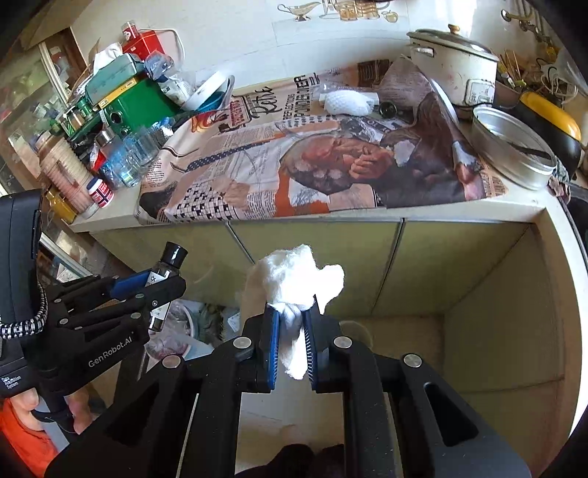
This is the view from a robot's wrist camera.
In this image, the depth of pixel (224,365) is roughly 63 mm.
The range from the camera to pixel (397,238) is 397 mm.
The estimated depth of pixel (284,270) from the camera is 115 mm.
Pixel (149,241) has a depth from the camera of 560 mm.
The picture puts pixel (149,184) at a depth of 442 mm.
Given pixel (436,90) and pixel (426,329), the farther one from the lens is pixel (426,329).
